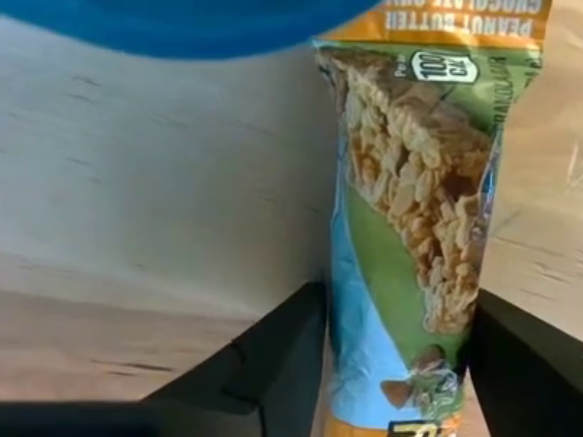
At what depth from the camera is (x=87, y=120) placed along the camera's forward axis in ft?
0.301

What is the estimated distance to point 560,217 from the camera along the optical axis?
3.51 inches

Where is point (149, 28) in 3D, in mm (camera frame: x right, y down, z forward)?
(-24, -33, 85)

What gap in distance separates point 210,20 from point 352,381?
0.070 m

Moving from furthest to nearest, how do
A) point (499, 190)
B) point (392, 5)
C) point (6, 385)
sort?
point (6, 385) > point (499, 190) > point (392, 5)

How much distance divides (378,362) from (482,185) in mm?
38

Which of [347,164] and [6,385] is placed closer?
[347,164]

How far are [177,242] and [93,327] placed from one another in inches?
1.14

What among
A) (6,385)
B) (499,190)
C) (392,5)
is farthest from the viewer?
(6,385)

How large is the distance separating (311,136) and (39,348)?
0.077m

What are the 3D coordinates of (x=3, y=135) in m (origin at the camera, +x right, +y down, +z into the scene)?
(-0.052, -0.015, 0.094)

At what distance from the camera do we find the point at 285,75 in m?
0.085

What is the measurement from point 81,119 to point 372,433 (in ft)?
0.265

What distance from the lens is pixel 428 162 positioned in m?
0.069

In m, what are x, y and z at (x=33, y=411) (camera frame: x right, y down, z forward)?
(-0.019, 0.014, 0.037)

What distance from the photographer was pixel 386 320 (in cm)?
8.1

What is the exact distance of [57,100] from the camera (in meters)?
0.091

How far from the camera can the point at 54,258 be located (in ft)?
0.337

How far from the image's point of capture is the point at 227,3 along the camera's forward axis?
0.081 metres

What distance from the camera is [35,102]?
0.300ft

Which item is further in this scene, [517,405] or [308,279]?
[308,279]

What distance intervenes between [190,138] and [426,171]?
45mm

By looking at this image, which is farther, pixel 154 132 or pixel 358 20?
pixel 154 132
